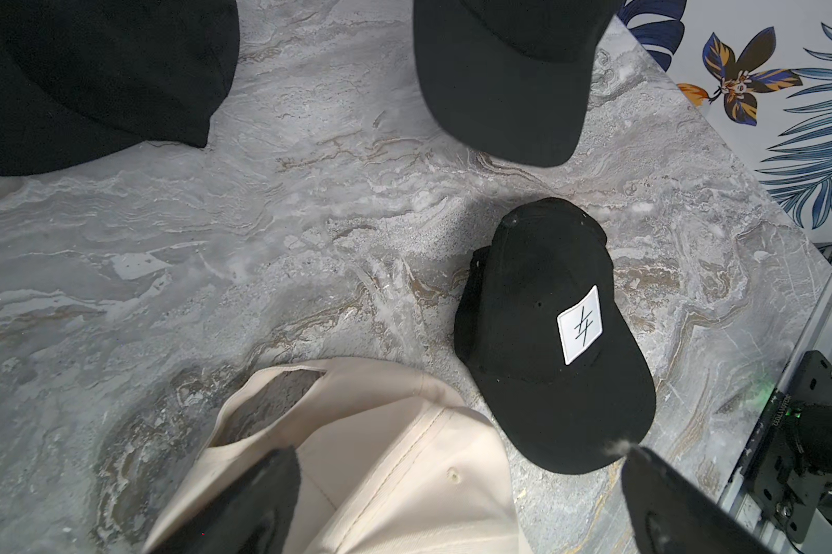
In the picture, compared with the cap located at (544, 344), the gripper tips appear lower.
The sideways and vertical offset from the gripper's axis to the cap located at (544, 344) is 6.4 centimeters to the right and 8.3 centimeters down.
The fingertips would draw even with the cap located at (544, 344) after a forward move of 15.8 centimeters.
